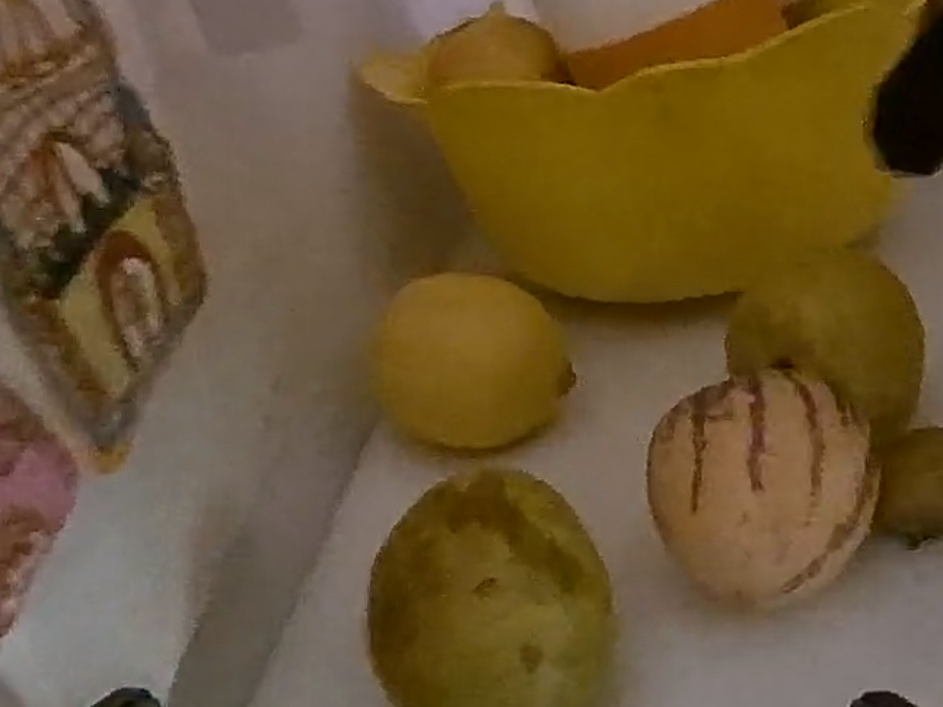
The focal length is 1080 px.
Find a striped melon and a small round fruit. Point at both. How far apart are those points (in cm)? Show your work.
Striped melon: at (765, 477), depth ≈ 21.8 cm
Small round fruit: at (474, 372), depth ≈ 30.7 cm
Gap across the image ≈ 6.8 cm
Depth gap = 30.7 − 21.8 = 8.9 cm
Total distance = √(gap across the image² + depth gap²) = √(6.8² + 8.9²) = 11.2 cm
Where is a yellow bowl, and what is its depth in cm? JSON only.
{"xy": [677, 181], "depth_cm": 32.0}
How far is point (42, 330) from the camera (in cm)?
19.2
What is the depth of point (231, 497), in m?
0.257
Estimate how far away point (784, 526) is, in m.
0.217
